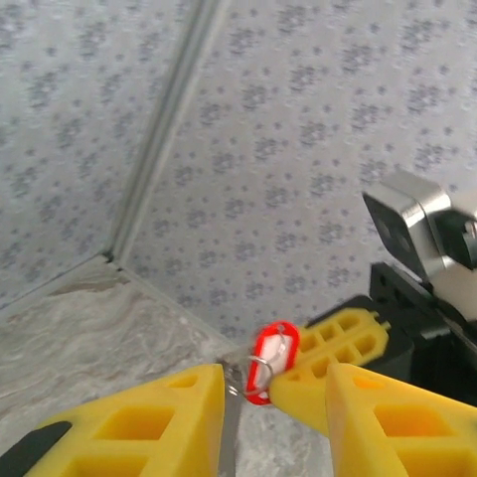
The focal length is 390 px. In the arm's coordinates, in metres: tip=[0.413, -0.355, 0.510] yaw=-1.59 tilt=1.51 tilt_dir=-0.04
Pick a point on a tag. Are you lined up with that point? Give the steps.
Tag: pixel (278, 340)
Spot straight below the gripper: below the image
Offset right in the image ≈ 0.025 m
Offset up in the image ≈ 0.071 m
Image right, in the arm's axes = (cos(yaw), sin(yaw)) = (cos(-1.59), sin(-1.59)) = (-0.019, -1.000)
Image up, in the arm's axes = (-sin(yaw), cos(yaw)) = (1.000, -0.019)
Move = offset right * image right + offset up * image up = 0.025 * (-0.019, -1.000) + 0.071 * (1.000, -0.019) = (0.071, -0.026) m
Goal = tip + move = (0.413, -0.355) + (0.071, -0.026) = (0.484, -0.381) m
Distance to move = sqrt(0.071^2 + (-0.026)^2) = 0.076 m
Lined up (within 0.02 m)? 0.076 >= 0.02, so no
